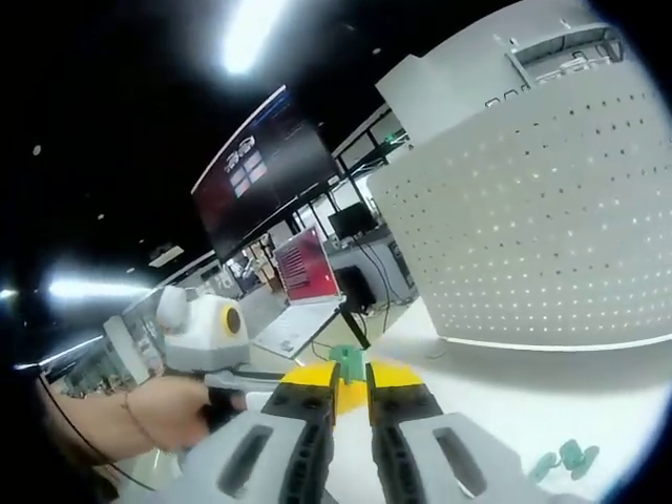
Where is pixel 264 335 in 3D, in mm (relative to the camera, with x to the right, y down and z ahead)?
(-319, 288, 749)

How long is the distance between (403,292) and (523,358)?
2424mm

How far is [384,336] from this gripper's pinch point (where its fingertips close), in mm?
489

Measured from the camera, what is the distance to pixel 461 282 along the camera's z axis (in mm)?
334

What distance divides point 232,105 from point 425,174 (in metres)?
2.663

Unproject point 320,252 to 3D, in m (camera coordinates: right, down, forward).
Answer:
(-0.089, -0.017, 0.673)

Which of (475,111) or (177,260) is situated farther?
(177,260)

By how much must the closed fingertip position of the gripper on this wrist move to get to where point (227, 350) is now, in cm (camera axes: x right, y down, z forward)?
(-11.1, 1.9, 2.2)

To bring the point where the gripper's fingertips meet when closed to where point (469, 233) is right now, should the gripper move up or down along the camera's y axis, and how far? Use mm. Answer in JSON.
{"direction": "up", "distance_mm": 90}

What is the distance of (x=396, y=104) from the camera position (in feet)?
7.757

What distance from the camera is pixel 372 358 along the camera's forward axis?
515mm

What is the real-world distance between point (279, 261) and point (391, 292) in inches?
80.90

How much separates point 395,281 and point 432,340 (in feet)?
7.289

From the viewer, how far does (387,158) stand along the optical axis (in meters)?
3.765

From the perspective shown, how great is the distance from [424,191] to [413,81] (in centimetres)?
281.9

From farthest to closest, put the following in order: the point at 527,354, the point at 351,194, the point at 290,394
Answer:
the point at 351,194 → the point at 527,354 → the point at 290,394

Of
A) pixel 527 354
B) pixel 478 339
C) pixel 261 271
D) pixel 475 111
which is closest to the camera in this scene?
pixel 527 354

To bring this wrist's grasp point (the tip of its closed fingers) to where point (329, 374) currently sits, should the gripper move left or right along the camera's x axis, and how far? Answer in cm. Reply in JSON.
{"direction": "left", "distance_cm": 2.1}

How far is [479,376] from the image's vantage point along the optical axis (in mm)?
295

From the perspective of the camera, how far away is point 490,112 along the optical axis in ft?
0.569

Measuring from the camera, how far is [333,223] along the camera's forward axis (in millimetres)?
2916

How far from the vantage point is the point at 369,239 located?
271.2 cm

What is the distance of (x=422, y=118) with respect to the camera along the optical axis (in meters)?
2.256

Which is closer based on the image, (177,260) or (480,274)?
(480,274)

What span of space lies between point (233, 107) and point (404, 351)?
111.27 inches

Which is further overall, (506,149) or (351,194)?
(351,194)

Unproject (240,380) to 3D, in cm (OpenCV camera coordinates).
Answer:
(-8.0, 9.0, 13.2)
